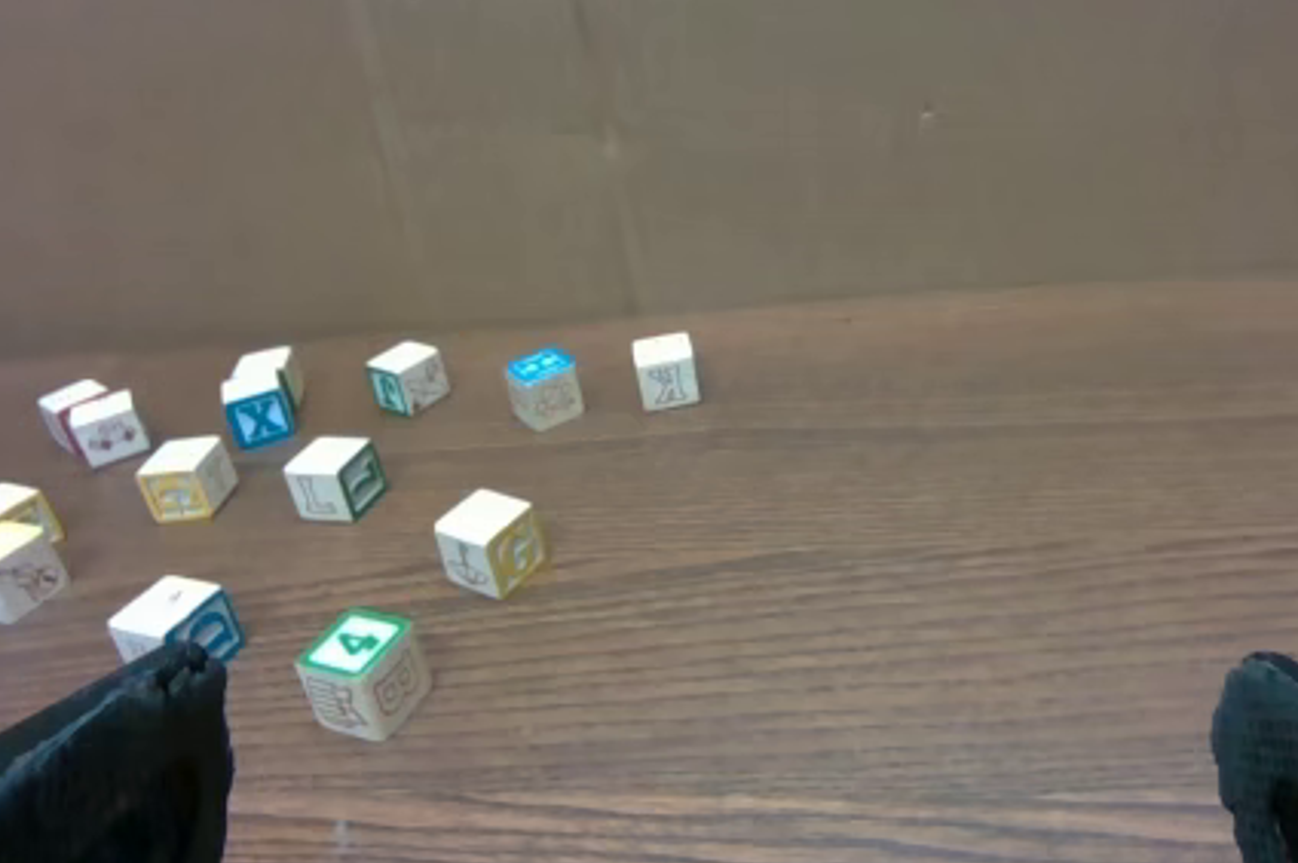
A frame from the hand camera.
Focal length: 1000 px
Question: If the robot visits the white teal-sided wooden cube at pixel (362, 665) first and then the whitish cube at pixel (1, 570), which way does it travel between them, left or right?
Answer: left

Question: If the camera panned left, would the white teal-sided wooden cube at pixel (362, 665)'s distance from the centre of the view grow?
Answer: no

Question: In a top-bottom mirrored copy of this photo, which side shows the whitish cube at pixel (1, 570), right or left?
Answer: left

